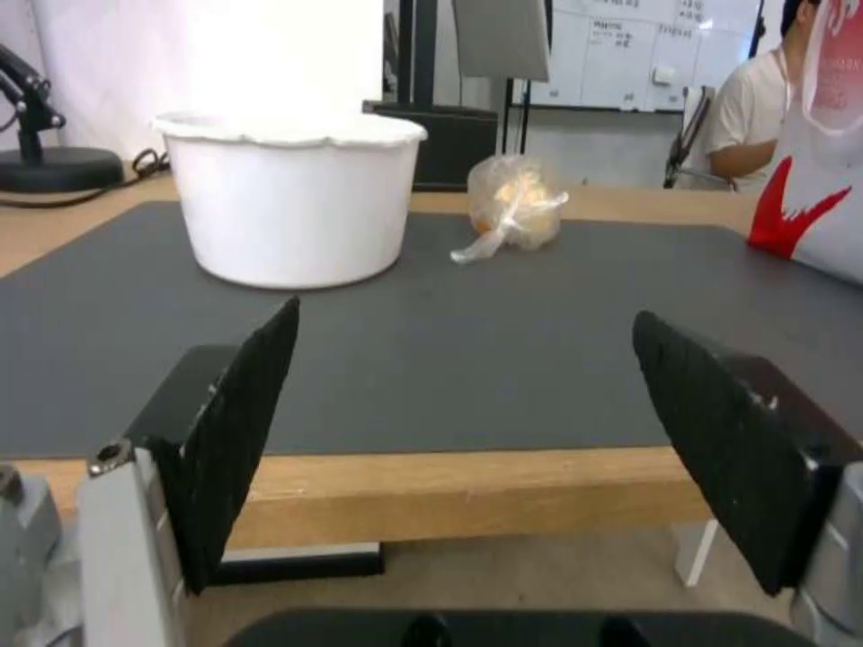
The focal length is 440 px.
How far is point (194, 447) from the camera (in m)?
0.081
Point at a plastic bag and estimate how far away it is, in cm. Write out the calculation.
Location: (513, 200)
Edges: (469, 205), (559, 225)
Size in pixels = √((559 − 469)² + (225 − 205)²) = 92 px
Real size ≈ 9.6 cm
Distance from the camera = focal length × real size ÷ size in pixels = 440 × 9.6 ÷ 92 = 45.9 cm
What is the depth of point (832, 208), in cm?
42.4
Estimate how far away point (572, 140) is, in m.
3.036
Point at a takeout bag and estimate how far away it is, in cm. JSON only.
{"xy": [807, 221], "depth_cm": 45.3}
